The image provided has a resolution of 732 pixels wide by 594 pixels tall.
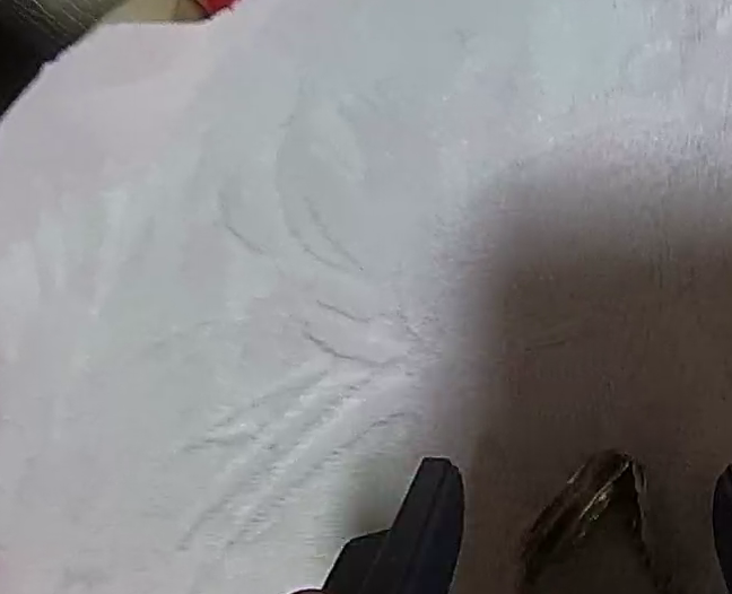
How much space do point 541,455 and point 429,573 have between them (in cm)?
5.4

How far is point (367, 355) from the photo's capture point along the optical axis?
0.627 feet

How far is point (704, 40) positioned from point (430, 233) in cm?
9.2

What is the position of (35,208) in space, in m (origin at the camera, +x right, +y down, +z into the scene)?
(-0.277, -0.069, 0.522)

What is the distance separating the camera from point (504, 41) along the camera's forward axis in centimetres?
21.3

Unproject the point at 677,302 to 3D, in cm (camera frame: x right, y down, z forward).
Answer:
(6.4, 0.1, 13.3)

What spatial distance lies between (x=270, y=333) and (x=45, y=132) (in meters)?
0.417

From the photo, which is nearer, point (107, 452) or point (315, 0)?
point (107, 452)

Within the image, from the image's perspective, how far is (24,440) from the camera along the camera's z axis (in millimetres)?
411

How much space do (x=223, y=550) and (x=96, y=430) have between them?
139 millimetres

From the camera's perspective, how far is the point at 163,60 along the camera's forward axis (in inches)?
20.49

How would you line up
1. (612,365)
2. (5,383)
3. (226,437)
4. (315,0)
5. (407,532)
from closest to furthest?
(407,532) < (612,365) < (226,437) < (315,0) < (5,383)

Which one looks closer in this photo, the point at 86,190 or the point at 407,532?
the point at 407,532

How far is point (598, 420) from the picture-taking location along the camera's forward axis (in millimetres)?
135

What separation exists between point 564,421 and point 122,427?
8.49 inches

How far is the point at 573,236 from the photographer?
15.9cm

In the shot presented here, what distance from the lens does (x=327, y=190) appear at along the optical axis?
0.805 ft

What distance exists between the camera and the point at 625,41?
0.176 metres

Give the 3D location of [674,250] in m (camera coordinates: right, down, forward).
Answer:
(0.066, -0.010, 0.138)

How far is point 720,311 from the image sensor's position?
126 mm

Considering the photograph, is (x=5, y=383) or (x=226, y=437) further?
(x=5, y=383)

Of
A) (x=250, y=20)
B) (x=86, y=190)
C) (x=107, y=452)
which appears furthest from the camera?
(x=86, y=190)
